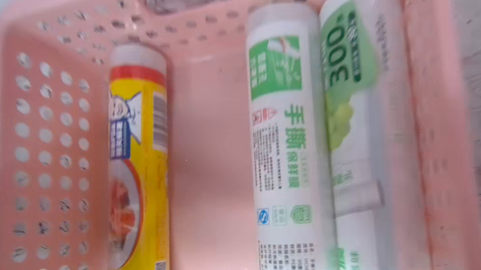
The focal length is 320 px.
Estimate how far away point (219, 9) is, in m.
0.203
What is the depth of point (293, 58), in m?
0.190
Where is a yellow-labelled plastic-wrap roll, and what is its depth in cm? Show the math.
Position in the image: (138, 116)
Opposite edges: (110, 244), (168, 244)
Size in pixels = 168 - 110 = 58 px
Actual size ~ 3.8 cm
Depth = focal length * actual size / size in pixels = 320 * 3.8 / 58 = 21.0 cm
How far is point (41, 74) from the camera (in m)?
0.221
